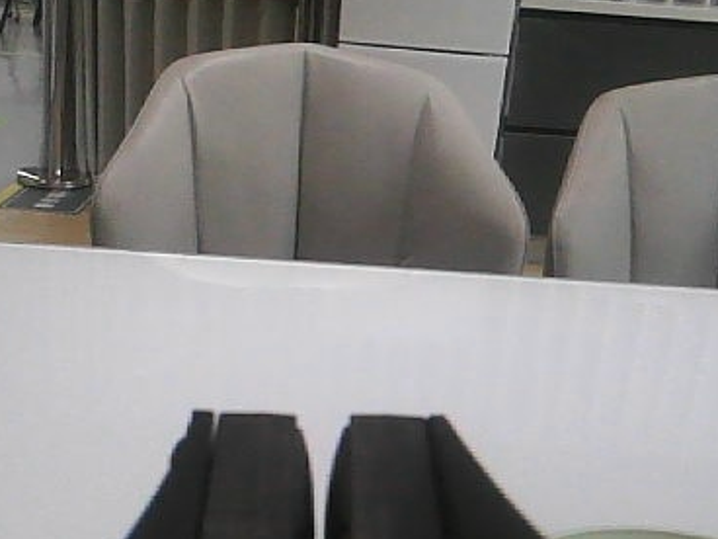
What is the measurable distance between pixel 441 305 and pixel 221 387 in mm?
251

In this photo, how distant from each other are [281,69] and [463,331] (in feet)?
1.72

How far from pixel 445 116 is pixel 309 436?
0.65 m

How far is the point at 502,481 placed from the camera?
540 mm

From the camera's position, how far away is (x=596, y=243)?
1126 millimetres

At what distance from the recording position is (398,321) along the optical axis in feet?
2.51

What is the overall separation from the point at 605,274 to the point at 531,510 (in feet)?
2.20

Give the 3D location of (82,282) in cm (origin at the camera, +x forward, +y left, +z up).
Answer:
(77.9, 22.7, -1.0)

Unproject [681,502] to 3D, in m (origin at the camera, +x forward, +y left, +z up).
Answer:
(0.537, -0.177, -0.128)

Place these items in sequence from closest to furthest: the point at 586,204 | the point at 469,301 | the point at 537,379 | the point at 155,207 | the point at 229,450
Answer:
the point at 229,450, the point at 537,379, the point at 469,301, the point at 155,207, the point at 586,204

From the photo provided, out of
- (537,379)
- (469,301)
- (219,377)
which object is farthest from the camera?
(469,301)

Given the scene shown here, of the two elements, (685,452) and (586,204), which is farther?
(586,204)

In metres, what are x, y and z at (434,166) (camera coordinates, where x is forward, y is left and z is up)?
(1.119, -0.088, 0.120)

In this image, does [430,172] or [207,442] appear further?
[430,172]

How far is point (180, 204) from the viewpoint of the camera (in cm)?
108.0

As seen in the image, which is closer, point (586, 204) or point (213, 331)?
point (213, 331)

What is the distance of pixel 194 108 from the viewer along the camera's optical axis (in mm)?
1099

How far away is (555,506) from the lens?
0.52 meters

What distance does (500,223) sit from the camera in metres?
1.08

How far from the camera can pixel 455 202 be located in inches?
43.34

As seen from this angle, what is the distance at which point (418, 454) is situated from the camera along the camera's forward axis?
0.11 metres

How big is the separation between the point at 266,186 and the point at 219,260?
0.954 ft
